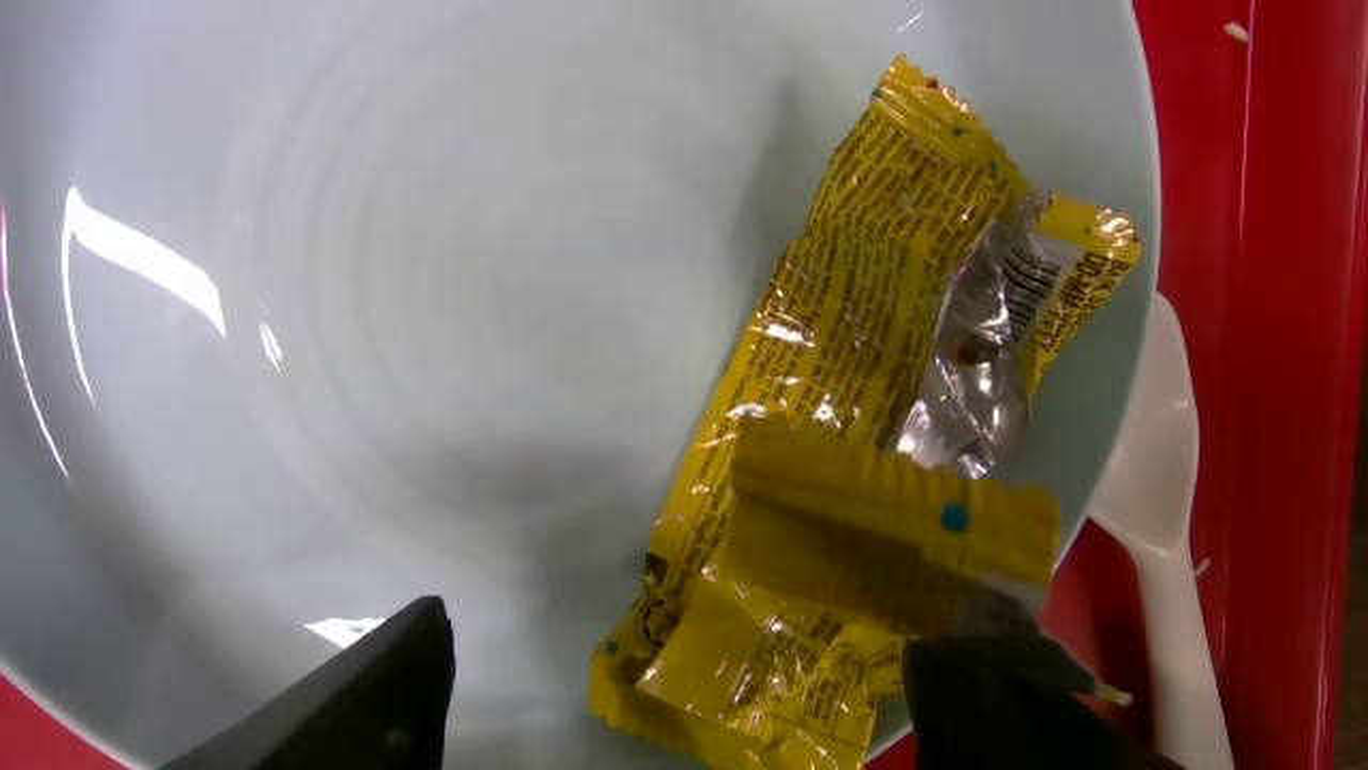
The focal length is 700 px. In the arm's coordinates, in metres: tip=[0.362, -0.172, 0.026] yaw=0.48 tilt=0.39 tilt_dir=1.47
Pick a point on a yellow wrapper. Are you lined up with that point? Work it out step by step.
Yellow wrapper: pixel (858, 428)
Spot straight below the gripper: (650, 571)
Gap right in the image: about 0.031 m
Gap up in the image: about 0.025 m
Image right, in the arm's axes = (cos(yaw), sin(yaw)) = (cos(0.48), sin(0.48)) = (0.887, 0.462)
Image up, in the arm's axes = (-sin(yaw), cos(yaw)) = (-0.462, 0.887)
Move = gap right * image right + gap up * image up = 0.031 * (0.887, 0.462) + 0.025 * (-0.462, 0.887) = (0.016, 0.036) m
New position = tip + move = (0.362, -0.172) + (0.016, 0.036) = (0.378, -0.136) m
Distance to move = sqrt(0.016^2 + 0.036^2) = 0.039 m
Lined up (within 0.02 m)? 0.039 >= 0.02, so no
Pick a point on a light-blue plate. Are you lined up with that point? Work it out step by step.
Light-blue plate: pixel (428, 321)
Spot straight below the gripper: (650, 571)
Gap right in the image: about -0.035 m
Gap up in the image: about 0.041 m
Image right, in the arm's axes = (cos(yaw), sin(yaw)) = (cos(0.48), sin(0.48)) = (0.887, 0.462)
Image up, in the arm's axes = (-sin(yaw), cos(yaw)) = (-0.462, 0.887)
Move = gap right * image right + gap up * image up = -0.035 * (0.887, 0.462) + 0.041 * (-0.462, 0.887) = (-0.050, 0.020) m
New position = tip + move = (0.362, -0.172) + (-0.050, 0.020) = (0.312, -0.152) m
Distance to move = sqrt((-0.050)^2 + 0.020^2) = 0.054 m
Lined up (within 0.02 m)? 0.054 >= 0.02, so no
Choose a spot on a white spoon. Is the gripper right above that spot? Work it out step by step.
White spoon: pixel (1157, 493)
Spot straight below the gripper: (650, 571)
Gap right in the image: about 0.104 m
Gap up in the image: about 0.007 m
Image right, in the arm's axes = (cos(yaw), sin(yaw)) = (cos(0.48), sin(0.48)) = (0.887, 0.462)
Image up, in the arm's axes = (-sin(yaw), cos(yaw)) = (-0.462, 0.887)
Move = gap right * image right + gap up * image up = 0.104 * (0.887, 0.462) + 0.007 * (-0.462, 0.887) = (0.089, 0.054) m
New position = tip + move = (0.362, -0.172) + (0.089, 0.054) = (0.451, -0.118) m
Distance to move = sqrt(0.089^2 + 0.054^2) = 0.104 m
Lined up (within 0.02 m)? 0.104 >= 0.02, so no
